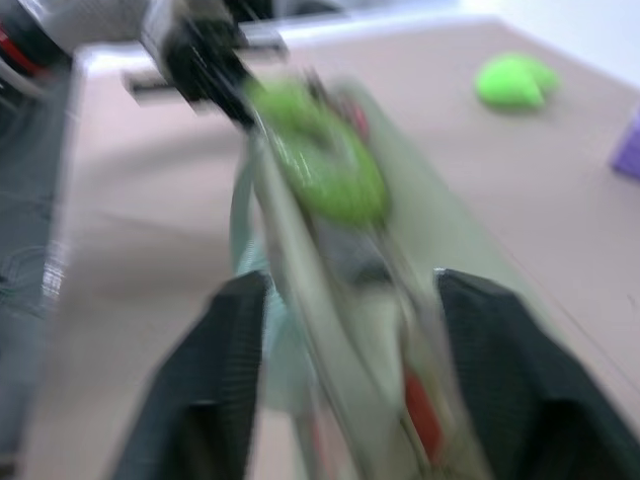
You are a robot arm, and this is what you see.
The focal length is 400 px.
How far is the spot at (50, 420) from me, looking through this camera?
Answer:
The spot at (50, 420) appears at a camera distance of 0.238 m.
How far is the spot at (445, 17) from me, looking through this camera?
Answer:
The spot at (445, 17) appears at a camera distance of 0.745 m.
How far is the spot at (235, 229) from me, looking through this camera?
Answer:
The spot at (235, 229) appears at a camera distance of 0.218 m.
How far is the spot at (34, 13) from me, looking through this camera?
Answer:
The spot at (34, 13) appears at a camera distance of 0.267 m.
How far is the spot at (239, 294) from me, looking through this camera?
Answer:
The spot at (239, 294) appears at a camera distance of 0.085 m.
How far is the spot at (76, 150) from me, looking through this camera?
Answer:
The spot at (76, 150) appears at a camera distance of 0.439 m.
